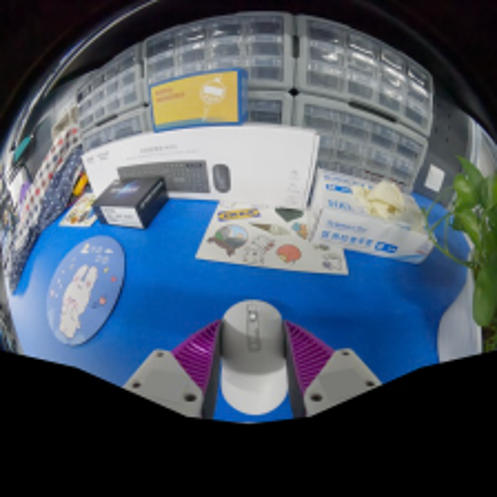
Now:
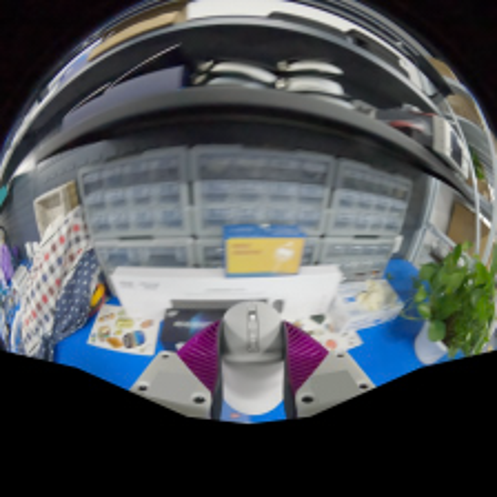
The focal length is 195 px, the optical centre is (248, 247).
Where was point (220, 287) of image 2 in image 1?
[152, 145]
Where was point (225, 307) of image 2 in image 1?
[161, 173]
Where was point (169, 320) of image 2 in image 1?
[110, 188]
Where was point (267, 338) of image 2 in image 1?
moved
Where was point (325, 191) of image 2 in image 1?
[284, 38]
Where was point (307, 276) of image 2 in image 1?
[255, 127]
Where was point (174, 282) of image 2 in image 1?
[117, 147]
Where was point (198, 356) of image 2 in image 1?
on the gripper
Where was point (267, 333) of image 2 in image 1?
moved
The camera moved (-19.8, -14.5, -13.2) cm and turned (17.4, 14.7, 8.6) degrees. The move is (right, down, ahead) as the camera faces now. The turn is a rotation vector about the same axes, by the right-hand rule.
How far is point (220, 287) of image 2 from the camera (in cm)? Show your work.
Match in image 1: (152, 145)
Lens distortion: too large to triangulate
Depth ≈ 38.7 cm
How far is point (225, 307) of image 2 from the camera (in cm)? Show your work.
Match in image 1: (161, 173)
Lens distortion: too large to triangulate
Depth ≈ 41.6 cm
